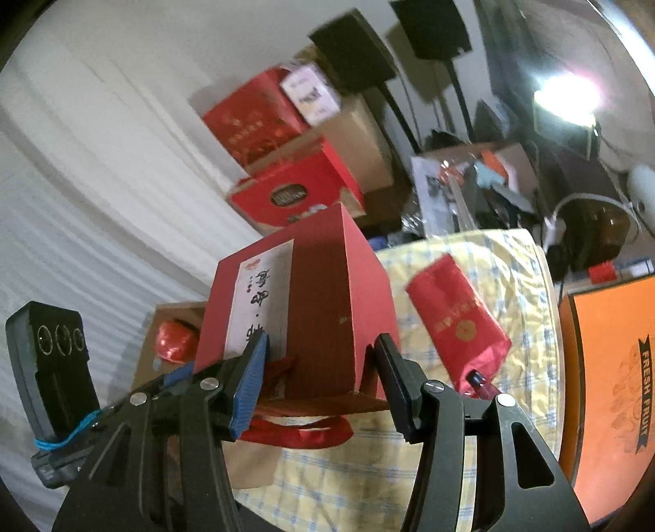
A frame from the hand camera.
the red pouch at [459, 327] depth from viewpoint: 0.242 metres.
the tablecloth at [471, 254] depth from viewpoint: 0.288 metres.
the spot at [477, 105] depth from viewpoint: 0.678 metres.
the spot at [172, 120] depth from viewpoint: 0.510 metres.
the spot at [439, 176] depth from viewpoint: 0.577 metres.
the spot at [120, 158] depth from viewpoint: 0.354 metres.
